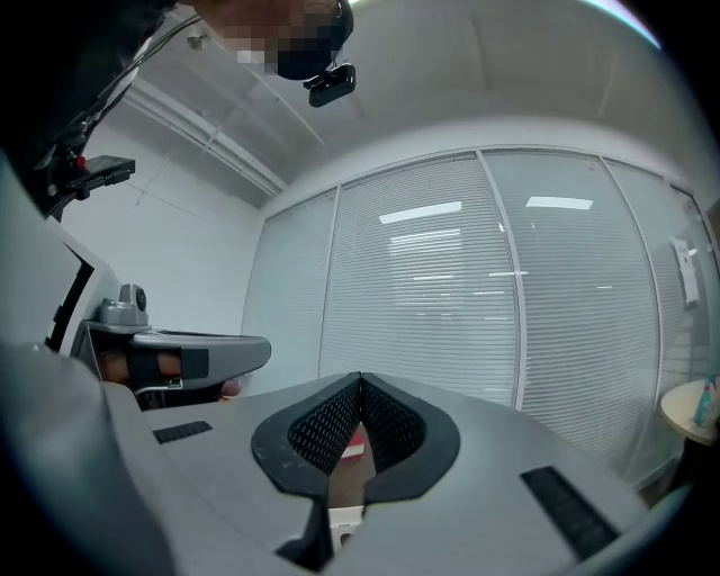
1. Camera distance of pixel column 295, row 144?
around 1795 mm
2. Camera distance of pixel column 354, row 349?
around 893 mm
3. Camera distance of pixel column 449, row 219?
around 819 mm
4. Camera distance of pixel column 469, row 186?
around 800 mm
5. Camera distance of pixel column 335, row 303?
around 1022 mm
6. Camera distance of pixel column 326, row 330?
around 1006 mm
